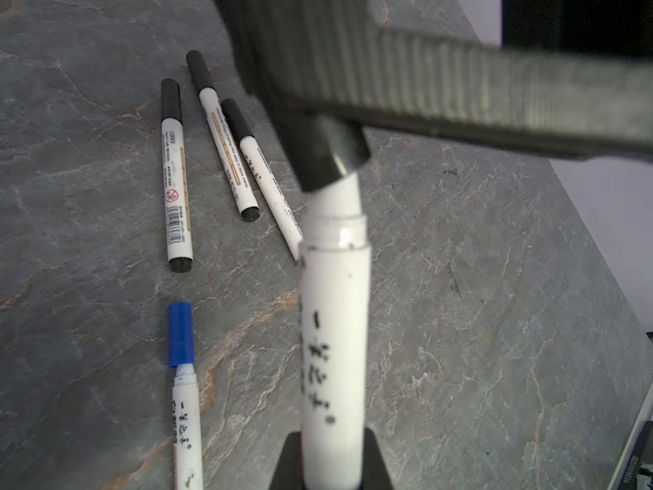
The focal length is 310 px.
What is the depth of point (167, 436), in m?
0.171
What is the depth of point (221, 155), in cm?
23.3
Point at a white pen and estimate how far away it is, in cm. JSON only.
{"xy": [248, 207], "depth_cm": 22.4}
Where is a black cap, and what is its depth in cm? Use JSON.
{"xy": [241, 132], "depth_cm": 24.3}
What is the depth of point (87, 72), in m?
0.215
